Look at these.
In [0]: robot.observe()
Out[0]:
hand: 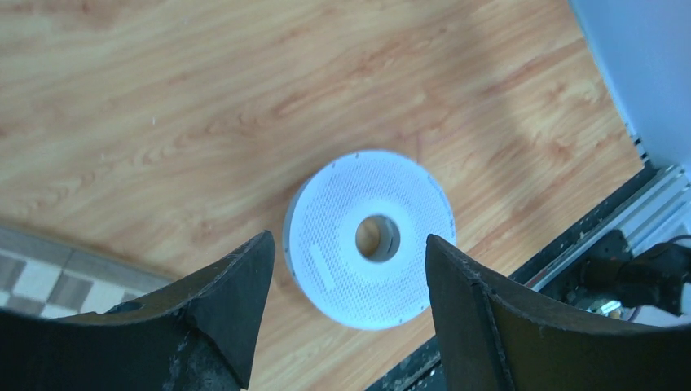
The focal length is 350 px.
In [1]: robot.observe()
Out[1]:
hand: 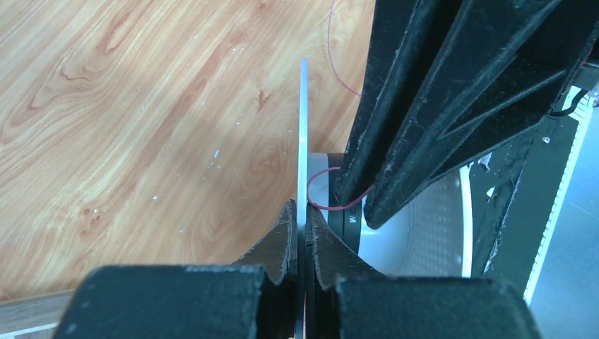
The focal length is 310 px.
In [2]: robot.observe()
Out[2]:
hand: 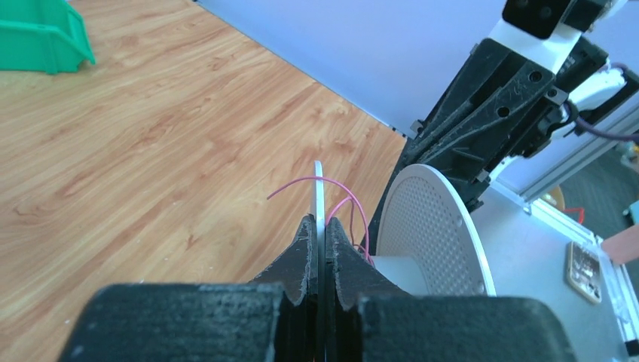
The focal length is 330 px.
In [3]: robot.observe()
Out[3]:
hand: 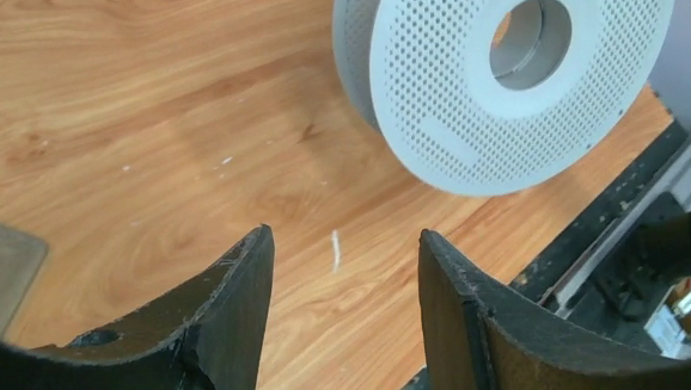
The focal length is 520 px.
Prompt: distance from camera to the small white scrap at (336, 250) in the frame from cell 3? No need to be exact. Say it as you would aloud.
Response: three hundred ninety-eight millimetres

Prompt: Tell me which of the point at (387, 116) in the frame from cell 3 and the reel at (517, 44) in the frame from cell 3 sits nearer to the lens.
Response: the point at (387, 116) in the frame from cell 3

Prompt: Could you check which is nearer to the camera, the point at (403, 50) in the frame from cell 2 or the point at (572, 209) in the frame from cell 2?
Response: the point at (403, 50) in the frame from cell 2

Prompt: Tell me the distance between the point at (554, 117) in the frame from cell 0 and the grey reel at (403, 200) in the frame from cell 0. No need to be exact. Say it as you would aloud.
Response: three hundred forty-eight millimetres

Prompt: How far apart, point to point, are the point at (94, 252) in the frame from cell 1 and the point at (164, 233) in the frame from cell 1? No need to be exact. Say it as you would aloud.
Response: sixty-one millimetres

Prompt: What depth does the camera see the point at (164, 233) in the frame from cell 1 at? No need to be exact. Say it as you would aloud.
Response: two hundred eighty-three millimetres

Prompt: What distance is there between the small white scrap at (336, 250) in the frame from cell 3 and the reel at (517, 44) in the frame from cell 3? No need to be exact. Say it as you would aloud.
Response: one hundred ninety-four millimetres

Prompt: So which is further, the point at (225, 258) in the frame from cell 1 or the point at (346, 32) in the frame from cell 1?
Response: the point at (346, 32) in the frame from cell 1

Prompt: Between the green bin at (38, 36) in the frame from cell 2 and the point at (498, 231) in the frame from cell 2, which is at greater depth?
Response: the point at (498, 231) in the frame from cell 2

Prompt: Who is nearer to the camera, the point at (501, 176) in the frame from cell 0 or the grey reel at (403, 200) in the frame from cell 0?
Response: the grey reel at (403, 200) in the frame from cell 0

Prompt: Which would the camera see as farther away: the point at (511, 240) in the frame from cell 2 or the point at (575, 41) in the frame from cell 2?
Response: the point at (511, 240) in the frame from cell 2

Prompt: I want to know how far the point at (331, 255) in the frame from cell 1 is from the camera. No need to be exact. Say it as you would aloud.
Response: eighty-four millimetres

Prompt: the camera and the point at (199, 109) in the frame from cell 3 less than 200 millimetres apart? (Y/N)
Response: N

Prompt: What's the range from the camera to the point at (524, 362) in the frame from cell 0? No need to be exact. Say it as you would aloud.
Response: sixty-six millimetres

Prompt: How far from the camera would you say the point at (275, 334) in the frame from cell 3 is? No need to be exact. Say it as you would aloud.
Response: three hundred fifty-five millimetres

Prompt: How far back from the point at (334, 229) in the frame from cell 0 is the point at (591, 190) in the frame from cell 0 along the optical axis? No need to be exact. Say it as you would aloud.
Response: two hundred eight millimetres

